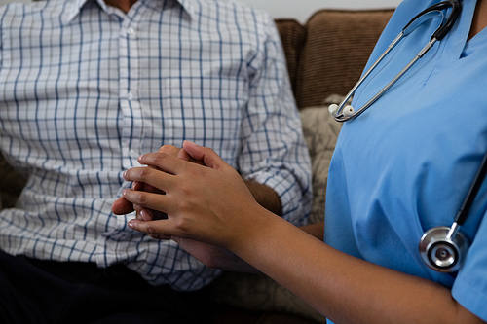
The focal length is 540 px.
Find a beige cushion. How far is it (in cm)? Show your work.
Pixel: (262, 284)
Edge pixels: (256, 309), (338, 95)
Size in pixels = sqrt((338 - 256)**2 + (309 - 95)**2) = 229 px
True size ~ 39.0 cm
Distance = focal length * true size / size in pixels = 540 * 39.0 / 229 = 92.0 cm
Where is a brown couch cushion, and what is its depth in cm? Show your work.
Pixel: (336, 52)
Edge pixels: (297, 103), (368, 10)
Size in pixels = sqrt((368 - 297)**2 + (103 - 10)**2) = 117 px
True size ~ 23.0 cm
Distance = focal length * true size / size in pixels = 540 * 23.0 / 117 = 106.2 cm
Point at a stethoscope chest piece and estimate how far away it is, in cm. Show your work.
Pixel: (443, 249)
Edge pixels: (420, 240), (464, 257)
Size in pixels = sqrt((464 - 420)**2 + (257 - 240)**2) = 47 px
True size ~ 4.3 cm
Distance = focal length * true size / size in pixels = 540 * 4.3 / 47 = 49.4 cm
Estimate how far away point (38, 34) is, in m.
0.936
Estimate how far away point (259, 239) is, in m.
0.566
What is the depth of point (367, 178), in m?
0.574
